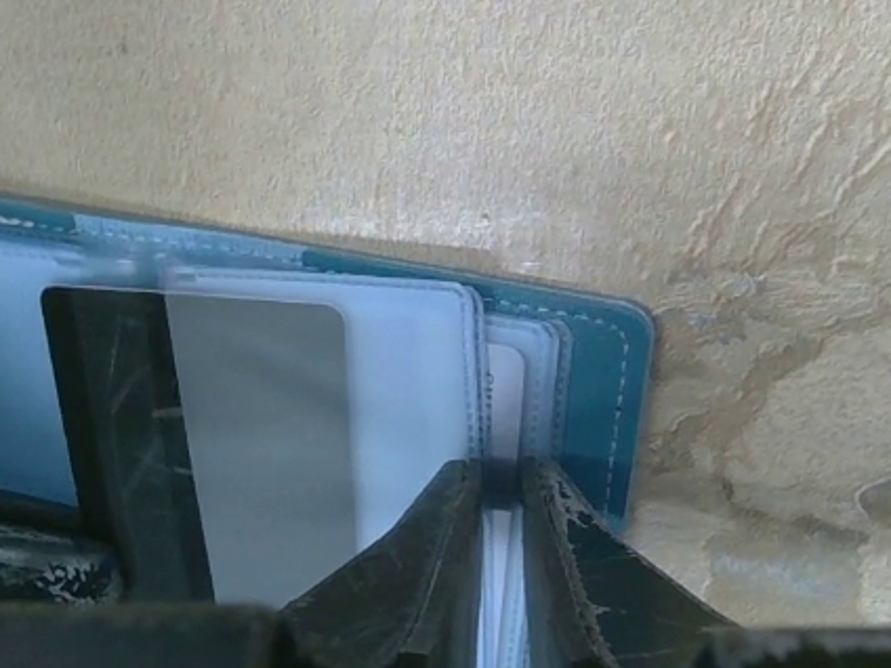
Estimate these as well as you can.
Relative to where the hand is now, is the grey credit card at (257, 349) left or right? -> Left.
